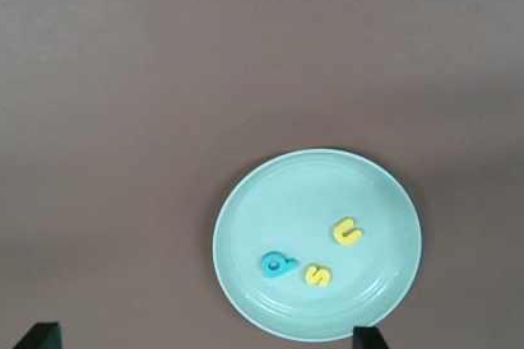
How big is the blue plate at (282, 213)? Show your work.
Actual span ≈ 19.6 cm
Edges: (213, 245), (421, 245)
Span in the image = 421 − 213 = 208 px
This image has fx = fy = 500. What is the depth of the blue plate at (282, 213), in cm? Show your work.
Distance from the camera = focal length × actual span / span in the image = 500 × 19.6 / 208 = 47.1 cm
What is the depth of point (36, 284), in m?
0.510
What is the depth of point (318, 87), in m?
0.455
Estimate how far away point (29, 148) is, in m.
0.475
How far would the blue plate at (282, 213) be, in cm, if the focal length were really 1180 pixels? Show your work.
Distance from the camera = focal length × actual span / span in the image = 1180 × 19.6 / 208 = 111.2 cm
